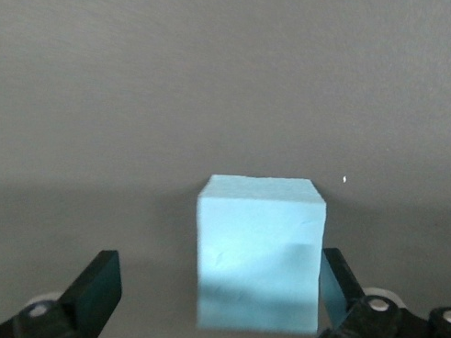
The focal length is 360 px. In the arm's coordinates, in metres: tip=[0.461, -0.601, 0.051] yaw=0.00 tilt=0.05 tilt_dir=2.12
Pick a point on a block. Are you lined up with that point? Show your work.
Block: at (260, 250)
Going straight down, the gripper lands at: (223, 268)
Error right in the image ≈ 0.018 m
Error up in the image ≈ 0.009 m
Image right, in the arm's axes = (cos(yaw), sin(yaw)) = (cos(0.00), sin(0.00)) = (1.000, 0.000)
Image up, in the arm's axes = (-sin(yaw), cos(yaw)) = (0.000, 1.000)
Move = error right · image right + error up · image up = 0.018 · (1.000, 0.000) + 0.009 · (0.000, 1.000) = (0.018, 0.009) m
New position = tip + move = (0.461, -0.601) + (0.018, 0.009) = (0.479, -0.592) m
Length of the move = √(0.018² + 0.009²) = 0.02012 m
Lined up (within 0.02 m)? 0.02012 ≥ 0.02, so no
